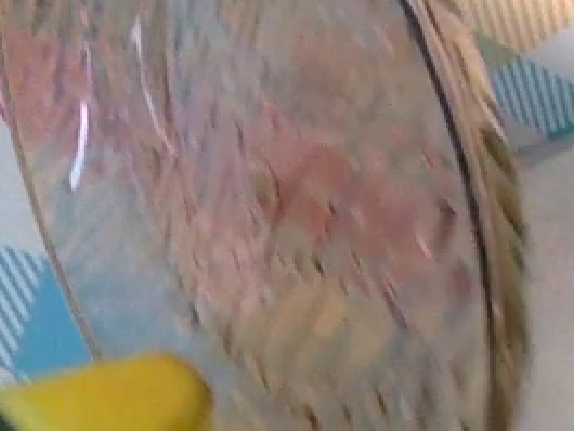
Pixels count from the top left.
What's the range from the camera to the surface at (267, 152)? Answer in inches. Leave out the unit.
6
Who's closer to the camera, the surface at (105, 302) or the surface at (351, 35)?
surface at (351, 35)
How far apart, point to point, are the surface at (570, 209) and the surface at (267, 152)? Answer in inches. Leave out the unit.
21
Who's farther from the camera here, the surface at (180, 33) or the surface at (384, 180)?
surface at (180, 33)
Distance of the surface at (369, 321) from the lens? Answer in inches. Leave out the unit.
5
